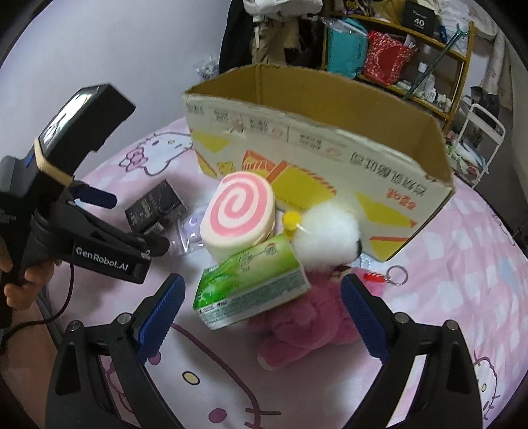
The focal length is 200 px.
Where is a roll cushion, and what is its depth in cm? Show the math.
Location: (237, 214)
Edge pixels: (199, 230), (273, 194)
Apparent span = √((273 − 199)² + (230 − 194)²) = 82 px
Actual span ≈ 6.8 cm
Depth = focal length × actual span / apparent span = 200 × 6.8 / 82 = 16.6 cm
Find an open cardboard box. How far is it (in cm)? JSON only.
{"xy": [313, 145], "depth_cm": 12.9}
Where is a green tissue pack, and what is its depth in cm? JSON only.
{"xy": [250, 289], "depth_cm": 11.6}
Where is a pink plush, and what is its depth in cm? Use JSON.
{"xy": [307, 326], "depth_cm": 11.5}
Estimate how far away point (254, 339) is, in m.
0.14
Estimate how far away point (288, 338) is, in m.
0.12
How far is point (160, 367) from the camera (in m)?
0.12
